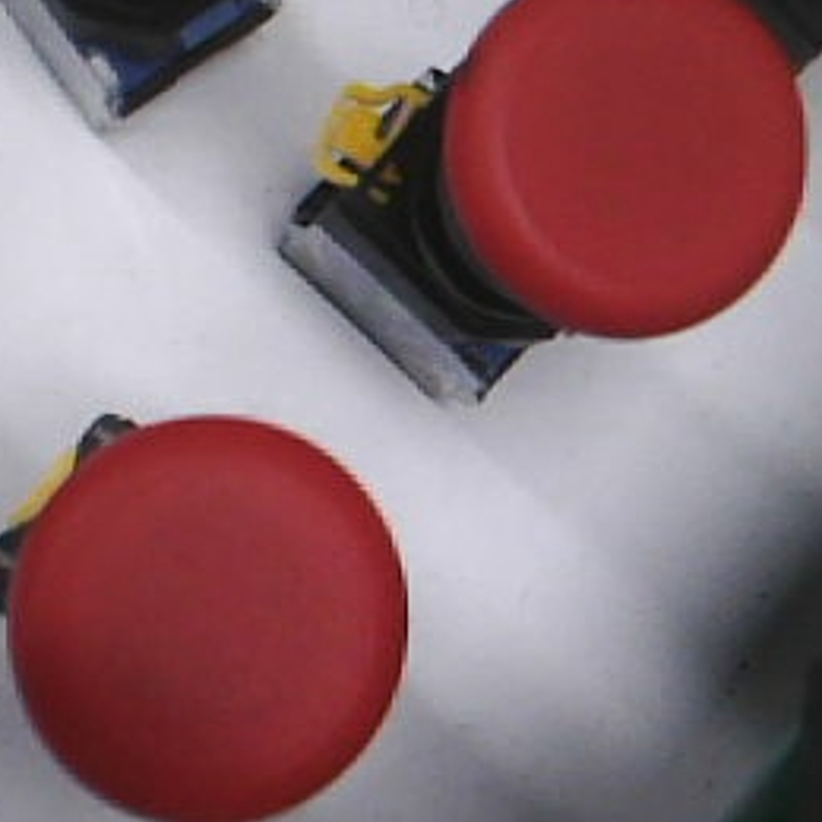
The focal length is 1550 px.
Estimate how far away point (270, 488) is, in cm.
14.9
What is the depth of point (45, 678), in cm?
14.5
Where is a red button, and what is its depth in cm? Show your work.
Pixel: (207, 599)
Edges: (11, 621), (406, 621)
Size in pixels = 406 − 11 = 395 px
Physical size ≈ 3.8 cm
Depth = focal length × physical size / size in pixels = 1550 × 3.8 / 395 = 14.9 cm
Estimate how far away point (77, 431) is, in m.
0.220
